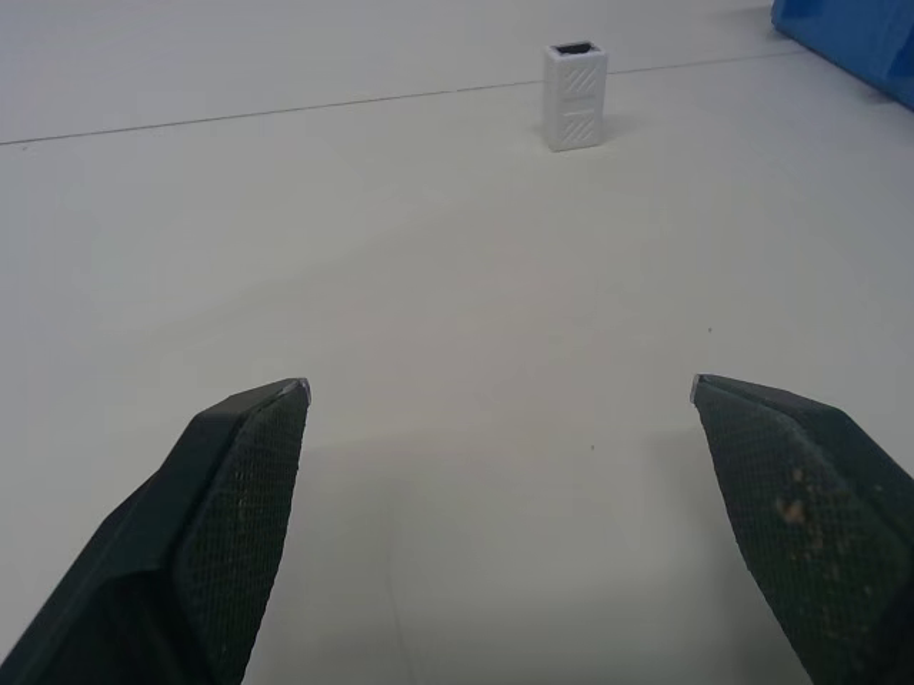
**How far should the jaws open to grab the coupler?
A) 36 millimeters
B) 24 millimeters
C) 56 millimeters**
B) 24 millimeters

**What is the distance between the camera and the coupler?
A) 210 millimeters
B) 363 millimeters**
A) 210 millimeters

